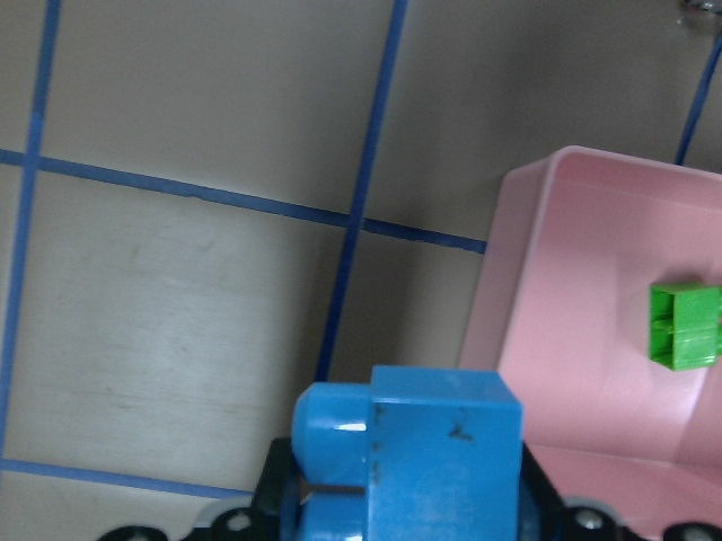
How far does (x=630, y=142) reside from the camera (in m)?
0.411

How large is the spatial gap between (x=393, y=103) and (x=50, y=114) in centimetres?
24.8

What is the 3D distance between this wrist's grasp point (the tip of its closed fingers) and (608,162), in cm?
25.2

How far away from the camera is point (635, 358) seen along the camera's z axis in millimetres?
437

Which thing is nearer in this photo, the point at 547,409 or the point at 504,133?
the point at 504,133

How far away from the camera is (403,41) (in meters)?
0.385

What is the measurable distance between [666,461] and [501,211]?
27.2 cm

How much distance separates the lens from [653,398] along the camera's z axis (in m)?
0.444

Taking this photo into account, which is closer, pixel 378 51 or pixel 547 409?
pixel 378 51

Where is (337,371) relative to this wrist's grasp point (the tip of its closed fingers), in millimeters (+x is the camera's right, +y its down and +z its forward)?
(-33, 22, 261)

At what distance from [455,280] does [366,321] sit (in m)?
0.078

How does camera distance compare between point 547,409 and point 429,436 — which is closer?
point 429,436

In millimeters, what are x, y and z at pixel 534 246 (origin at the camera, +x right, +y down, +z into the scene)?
(103, -16, 316)

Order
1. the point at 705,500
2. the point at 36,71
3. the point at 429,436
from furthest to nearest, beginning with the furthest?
the point at 705,500 > the point at 36,71 > the point at 429,436

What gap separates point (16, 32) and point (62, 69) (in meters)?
0.039

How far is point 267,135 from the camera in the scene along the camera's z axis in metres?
0.389

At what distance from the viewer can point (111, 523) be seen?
1.402 feet

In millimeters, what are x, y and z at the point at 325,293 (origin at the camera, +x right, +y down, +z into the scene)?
(-30, 16, 411)

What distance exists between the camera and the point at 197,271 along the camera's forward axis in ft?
1.314

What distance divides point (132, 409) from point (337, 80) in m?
0.301

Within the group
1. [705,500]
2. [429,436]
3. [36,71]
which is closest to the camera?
[429,436]

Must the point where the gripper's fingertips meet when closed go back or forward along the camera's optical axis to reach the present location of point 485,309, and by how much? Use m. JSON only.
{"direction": "forward", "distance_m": 0.221}

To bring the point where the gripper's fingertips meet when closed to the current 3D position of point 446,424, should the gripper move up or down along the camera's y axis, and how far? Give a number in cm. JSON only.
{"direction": "up", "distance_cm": 2.2}

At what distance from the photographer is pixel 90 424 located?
16.26 inches

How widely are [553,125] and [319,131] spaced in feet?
0.589

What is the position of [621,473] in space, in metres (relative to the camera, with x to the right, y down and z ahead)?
(0.209, 0.164, 0.424)

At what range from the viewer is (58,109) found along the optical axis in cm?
37.4
